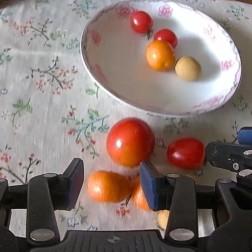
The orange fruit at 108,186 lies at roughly 17.9 cm from the camera.
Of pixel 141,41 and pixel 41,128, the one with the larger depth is pixel 141,41.
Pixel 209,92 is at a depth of 24.8 cm.
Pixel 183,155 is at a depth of 20.5 cm.
